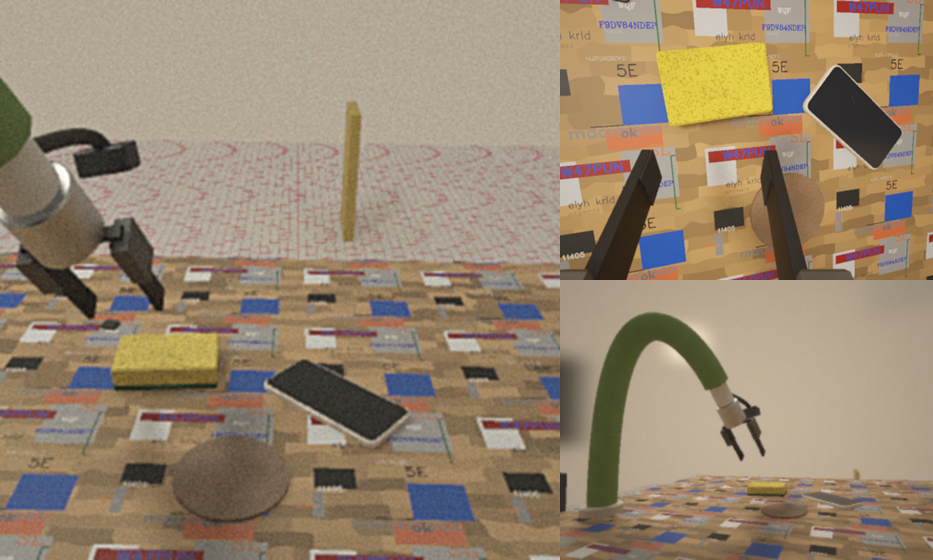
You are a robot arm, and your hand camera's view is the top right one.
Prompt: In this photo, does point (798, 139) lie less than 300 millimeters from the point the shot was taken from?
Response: yes

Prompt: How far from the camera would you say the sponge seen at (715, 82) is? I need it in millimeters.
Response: 195 millimeters

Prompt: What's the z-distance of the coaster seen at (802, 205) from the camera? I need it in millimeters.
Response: 266 millimeters

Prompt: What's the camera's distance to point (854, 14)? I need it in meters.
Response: 0.259 meters

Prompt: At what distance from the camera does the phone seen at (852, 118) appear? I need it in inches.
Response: 10.5 inches

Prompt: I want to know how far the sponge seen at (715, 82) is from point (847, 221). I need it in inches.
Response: 10.2 inches

